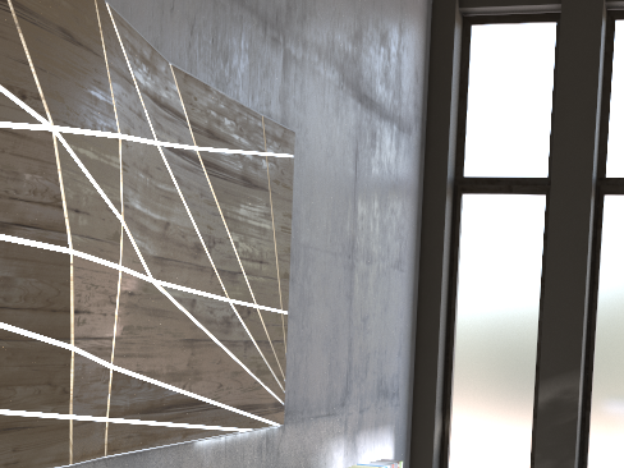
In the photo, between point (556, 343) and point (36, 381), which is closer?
point (36, 381)

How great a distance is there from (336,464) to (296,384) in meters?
0.92

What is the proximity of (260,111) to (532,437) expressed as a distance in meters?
3.95

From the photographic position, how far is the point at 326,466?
21.6 feet

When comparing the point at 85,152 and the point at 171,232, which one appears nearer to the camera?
the point at 85,152

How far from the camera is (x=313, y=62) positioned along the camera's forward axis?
6.30 m

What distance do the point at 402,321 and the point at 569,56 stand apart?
7.34ft

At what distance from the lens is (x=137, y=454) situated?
174 inches

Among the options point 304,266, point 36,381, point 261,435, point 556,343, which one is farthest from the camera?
point 556,343

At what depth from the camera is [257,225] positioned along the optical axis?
5502 millimetres

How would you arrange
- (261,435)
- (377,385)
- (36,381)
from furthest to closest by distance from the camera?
(377,385), (261,435), (36,381)

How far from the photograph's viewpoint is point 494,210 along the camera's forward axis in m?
8.69

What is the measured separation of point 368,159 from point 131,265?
345cm

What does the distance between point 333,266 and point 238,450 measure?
5.30ft

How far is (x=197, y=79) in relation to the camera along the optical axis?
4848 millimetres

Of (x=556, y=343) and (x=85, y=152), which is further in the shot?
(x=556, y=343)

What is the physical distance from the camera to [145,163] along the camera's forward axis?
4.15 meters

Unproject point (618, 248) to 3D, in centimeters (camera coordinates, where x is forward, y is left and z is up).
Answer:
(834, -227, -10)

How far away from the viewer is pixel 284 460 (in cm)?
592

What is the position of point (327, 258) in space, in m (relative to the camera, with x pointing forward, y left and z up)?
(6.55, -0.09, -0.15)

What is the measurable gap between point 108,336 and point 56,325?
0.41 m

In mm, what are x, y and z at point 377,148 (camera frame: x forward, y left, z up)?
(7445, -429, 536)

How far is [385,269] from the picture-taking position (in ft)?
25.1
